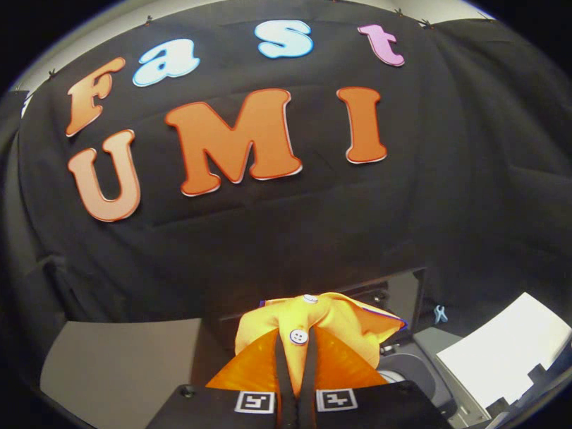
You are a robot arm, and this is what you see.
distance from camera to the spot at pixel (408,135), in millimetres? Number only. 734
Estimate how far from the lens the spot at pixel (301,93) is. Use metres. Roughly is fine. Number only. 0.63
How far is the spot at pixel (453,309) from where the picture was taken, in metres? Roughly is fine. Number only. 0.97
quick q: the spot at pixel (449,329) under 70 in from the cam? Yes
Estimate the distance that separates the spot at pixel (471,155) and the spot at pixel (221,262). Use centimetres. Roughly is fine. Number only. 125
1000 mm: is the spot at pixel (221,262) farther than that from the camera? No
